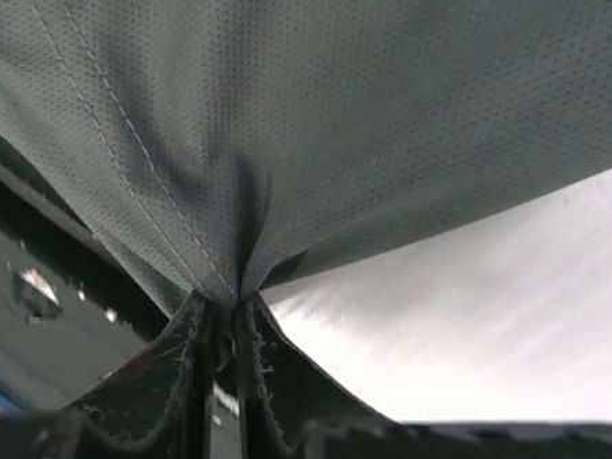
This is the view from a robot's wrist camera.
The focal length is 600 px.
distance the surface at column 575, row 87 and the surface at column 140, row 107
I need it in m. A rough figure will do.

0.08

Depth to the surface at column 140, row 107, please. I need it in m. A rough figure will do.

0.13

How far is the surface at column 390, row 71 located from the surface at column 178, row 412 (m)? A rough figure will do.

0.07

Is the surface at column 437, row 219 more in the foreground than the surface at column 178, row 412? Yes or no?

No.

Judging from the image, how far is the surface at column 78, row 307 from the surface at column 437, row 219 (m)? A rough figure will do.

0.10

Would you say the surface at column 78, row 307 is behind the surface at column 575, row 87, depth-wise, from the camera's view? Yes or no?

Yes.

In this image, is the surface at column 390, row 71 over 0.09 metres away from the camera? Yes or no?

Yes.

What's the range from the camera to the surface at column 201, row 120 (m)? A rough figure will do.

0.12

